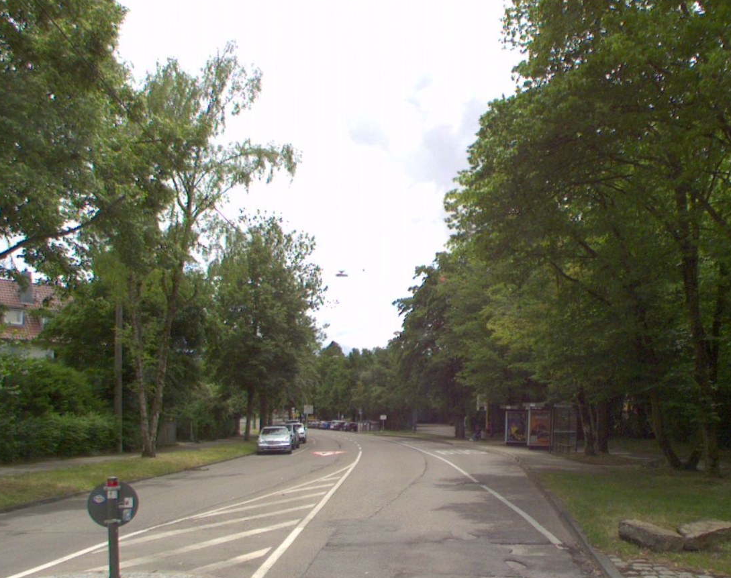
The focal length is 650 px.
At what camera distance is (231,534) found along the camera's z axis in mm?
8723

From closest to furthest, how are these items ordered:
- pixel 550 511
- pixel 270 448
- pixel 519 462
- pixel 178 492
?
pixel 550 511
pixel 178 492
pixel 519 462
pixel 270 448

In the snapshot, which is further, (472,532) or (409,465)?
(409,465)

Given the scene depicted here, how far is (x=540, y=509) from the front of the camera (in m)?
10.5

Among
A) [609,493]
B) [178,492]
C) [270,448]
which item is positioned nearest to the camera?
[609,493]

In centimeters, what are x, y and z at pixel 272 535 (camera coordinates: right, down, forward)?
(-126, 330, 860)

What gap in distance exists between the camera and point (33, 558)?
24.2 ft

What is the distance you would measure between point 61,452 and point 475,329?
1027 inches

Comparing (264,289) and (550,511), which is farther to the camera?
(264,289)

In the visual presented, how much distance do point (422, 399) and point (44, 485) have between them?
48.1 metres

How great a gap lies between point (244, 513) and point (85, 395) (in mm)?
18452

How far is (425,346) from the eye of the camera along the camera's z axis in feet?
178

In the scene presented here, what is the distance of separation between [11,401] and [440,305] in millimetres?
37025

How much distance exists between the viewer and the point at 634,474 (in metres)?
17.2

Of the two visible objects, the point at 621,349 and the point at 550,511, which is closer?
the point at 550,511

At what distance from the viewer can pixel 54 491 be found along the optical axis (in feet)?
45.9

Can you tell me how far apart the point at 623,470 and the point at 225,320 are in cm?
2668

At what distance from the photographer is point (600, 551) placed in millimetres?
6638

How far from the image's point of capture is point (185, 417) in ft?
141

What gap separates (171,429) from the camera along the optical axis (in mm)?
37877

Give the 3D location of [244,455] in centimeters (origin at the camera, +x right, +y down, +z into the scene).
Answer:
(-581, 801, 3151)

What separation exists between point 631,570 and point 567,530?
8.72 ft

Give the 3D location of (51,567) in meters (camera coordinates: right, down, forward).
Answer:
(-3.32, 2.93, 6.90)
